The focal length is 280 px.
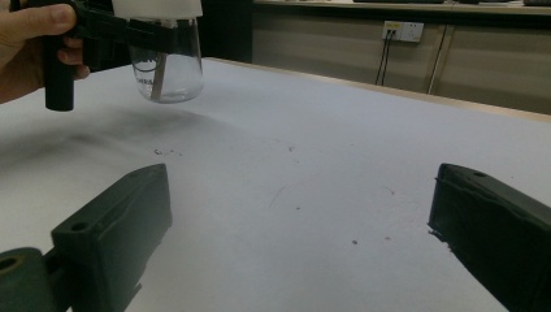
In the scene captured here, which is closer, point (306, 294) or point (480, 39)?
point (306, 294)

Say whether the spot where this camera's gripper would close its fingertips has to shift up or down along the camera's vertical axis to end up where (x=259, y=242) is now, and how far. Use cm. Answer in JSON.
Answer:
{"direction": "down", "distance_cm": 4.9}

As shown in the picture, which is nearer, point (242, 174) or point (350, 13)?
point (242, 174)

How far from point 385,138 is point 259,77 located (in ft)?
0.897

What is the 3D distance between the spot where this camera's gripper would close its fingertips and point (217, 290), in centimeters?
8.7

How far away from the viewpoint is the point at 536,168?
248 mm

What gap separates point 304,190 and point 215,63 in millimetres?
444

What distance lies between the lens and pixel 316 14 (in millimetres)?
1469

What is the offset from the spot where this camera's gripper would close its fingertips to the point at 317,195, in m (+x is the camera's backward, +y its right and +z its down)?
(-0.107, 0.024, 0.025)

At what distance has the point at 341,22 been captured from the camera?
56.14 inches

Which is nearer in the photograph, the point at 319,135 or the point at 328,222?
the point at 328,222

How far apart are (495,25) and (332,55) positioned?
2.314 feet

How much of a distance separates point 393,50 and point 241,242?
1.444 metres

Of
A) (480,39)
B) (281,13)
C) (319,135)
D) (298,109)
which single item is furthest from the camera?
(281,13)

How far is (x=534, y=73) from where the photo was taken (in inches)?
45.16

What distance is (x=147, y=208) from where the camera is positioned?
0.075 m

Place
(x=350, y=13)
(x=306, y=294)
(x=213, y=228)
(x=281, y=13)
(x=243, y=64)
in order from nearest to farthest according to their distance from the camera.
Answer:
(x=306, y=294) < (x=213, y=228) < (x=243, y=64) < (x=350, y=13) < (x=281, y=13)

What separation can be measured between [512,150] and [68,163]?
16.84 inches

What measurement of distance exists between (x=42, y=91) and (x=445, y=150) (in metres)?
0.569

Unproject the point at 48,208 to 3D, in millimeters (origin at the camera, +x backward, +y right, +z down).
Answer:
(-208, -168, 39)

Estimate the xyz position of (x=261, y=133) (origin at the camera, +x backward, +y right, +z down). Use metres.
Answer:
(-0.312, -0.014, -0.025)

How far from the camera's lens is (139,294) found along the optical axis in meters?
0.150

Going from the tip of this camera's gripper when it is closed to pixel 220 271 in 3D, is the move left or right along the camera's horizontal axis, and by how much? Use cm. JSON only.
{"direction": "left", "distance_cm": 4.0}

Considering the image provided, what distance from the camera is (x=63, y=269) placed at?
58 millimetres

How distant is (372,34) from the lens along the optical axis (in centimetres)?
137.8

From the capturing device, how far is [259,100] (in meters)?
0.398

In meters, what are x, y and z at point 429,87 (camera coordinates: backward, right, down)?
(-1.365, 0.750, -0.330)
